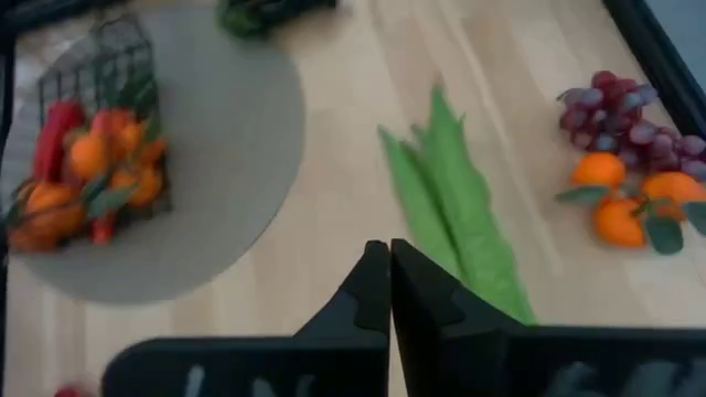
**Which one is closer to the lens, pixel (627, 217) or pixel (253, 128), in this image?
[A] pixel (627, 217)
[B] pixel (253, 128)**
[A] pixel (627, 217)

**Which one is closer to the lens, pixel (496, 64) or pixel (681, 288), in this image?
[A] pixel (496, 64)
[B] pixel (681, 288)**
[B] pixel (681, 288)

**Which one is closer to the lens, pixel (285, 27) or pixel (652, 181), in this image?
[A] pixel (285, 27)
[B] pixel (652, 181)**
[B] pixel (652, 181)

